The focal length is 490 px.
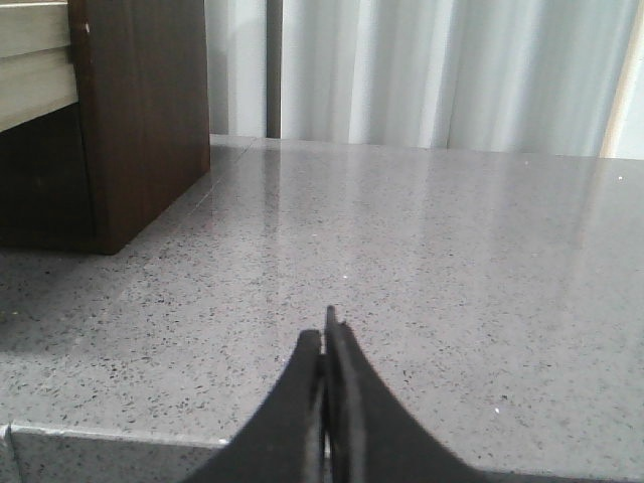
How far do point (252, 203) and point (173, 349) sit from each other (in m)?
0.244

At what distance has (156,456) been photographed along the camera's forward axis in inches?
8.66

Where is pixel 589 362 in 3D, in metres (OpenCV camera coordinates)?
(0.155, 0.076, 0.286)

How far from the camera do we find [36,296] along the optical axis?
32.0 centimetres

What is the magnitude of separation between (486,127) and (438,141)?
79 mm

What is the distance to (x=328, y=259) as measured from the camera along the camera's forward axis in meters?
0.394

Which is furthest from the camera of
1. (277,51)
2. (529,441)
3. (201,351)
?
(277,51)

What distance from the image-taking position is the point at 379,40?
0.735 m

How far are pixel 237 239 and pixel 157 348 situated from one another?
154 millimetres

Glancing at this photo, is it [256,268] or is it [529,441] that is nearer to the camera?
[529,441]

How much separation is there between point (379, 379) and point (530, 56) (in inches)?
30.59

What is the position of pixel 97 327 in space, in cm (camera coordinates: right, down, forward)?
(-13.0, 5.7, 29.2)

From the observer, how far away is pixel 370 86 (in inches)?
30.11

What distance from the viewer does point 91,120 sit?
0.338 metres

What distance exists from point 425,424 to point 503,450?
35 mm

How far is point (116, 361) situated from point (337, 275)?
0.538 ft

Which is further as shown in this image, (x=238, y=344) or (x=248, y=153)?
(x=248, y=153)

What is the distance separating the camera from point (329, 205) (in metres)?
0.508

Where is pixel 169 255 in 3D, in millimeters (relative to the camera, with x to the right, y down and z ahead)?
(-116, 20, 385)

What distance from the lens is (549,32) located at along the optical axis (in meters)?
0.729

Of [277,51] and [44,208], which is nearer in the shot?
[44,208]

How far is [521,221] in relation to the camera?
1.626 ft

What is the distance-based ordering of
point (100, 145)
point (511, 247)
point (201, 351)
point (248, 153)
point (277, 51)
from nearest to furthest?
point (201, 351) < point (100, 145) < point (511, 247) < point (248, 153) < point (277, 51)
